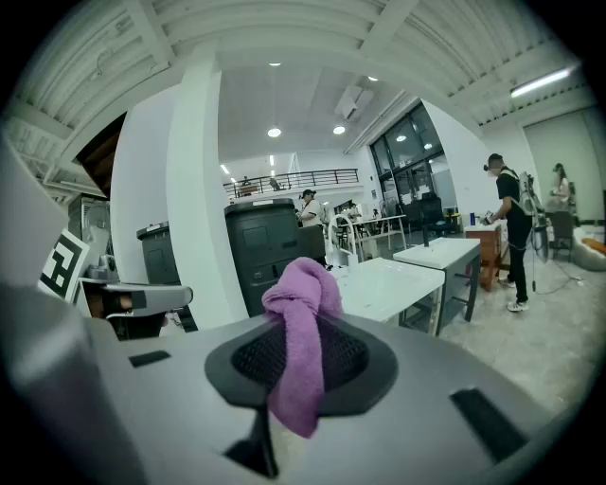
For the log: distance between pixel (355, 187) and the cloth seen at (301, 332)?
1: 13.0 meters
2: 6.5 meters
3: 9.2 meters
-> 2
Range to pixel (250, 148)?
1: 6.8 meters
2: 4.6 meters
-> 2
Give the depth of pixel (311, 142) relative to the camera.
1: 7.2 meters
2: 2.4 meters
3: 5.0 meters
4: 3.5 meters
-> 3
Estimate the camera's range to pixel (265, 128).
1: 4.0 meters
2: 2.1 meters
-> 1
